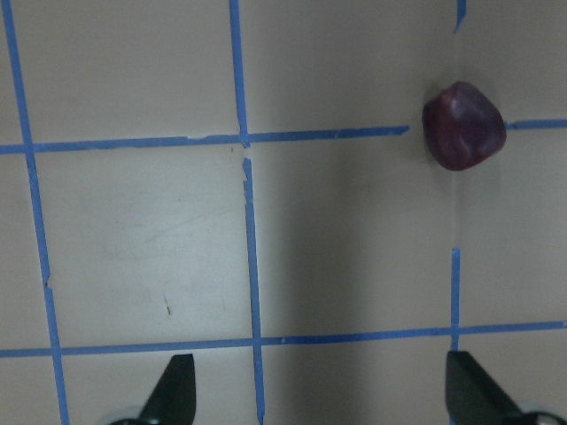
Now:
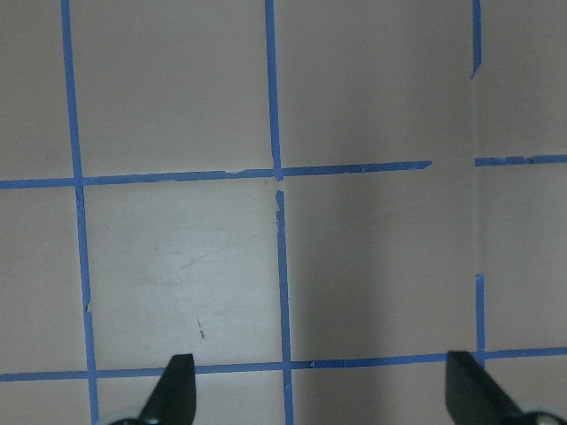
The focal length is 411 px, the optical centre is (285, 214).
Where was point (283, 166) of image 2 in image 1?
[249, 131]
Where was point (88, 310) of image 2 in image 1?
[48, 286]
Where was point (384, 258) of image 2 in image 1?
[357, 231]
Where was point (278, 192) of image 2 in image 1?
[245, 160]
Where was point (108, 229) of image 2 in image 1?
[64, 201]
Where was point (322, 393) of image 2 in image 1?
[294, 368]
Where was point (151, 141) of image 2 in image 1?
[107, 105]
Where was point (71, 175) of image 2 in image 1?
[20, 141]
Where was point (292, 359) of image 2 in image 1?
[262, 335]
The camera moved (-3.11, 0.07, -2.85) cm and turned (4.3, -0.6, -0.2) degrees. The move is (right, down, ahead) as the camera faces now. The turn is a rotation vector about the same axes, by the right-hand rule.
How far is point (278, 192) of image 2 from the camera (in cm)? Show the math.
Same point in image 1: (245, 160)
Lens distortion: small
Without the rotation = (245, 160) rotated by (-4.3, 0.6, 0.2) degrees = (250, 191)
Shift in x = 250 − 278 = -28 px
Pixels from centre = 250 − 285 = -35 px
Depth = (focal length × move right − pixels from centre × move ahead) ÷ shift = (411 × (-3.11) − (-35) × (-2.85)) ÷ (-28) = (-1278.21 − 99.75) ÷ (-28) = -1377.96 ÷ (-28) = 49.2 cm
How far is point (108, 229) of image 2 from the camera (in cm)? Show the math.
Same point in image 1: (64, 201)
Lens distortion: small
Without the rotation = (64, 201) rotated by (-4.3, 0.6, 0.2) degrees = (69, 231)
Shift in x = 69 − 108 = -39 px
Pixels from centre = 69 − 285 = -216 px
Depth = (focal length × move right − pixels from centre × move ahead) ÷ shift = (411 × (-3.11) − (-216) × (-2.85)) ÷ (-39) = (-1278.21 − 615.6) ÷ (-39) = -1893.81 ÷ (-39) = 48.6 cm
